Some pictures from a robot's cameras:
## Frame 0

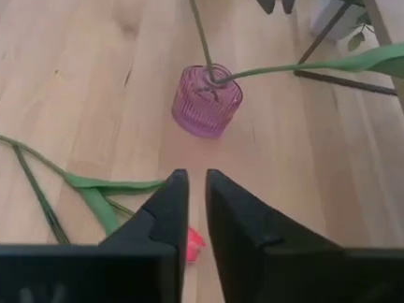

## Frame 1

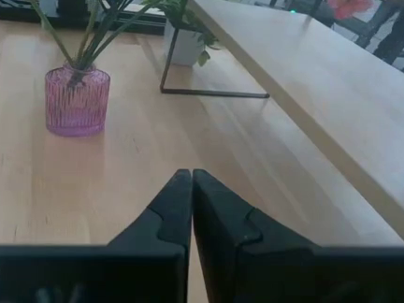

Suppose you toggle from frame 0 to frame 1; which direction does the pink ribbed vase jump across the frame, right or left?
Left
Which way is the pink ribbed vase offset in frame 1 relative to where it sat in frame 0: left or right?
Left
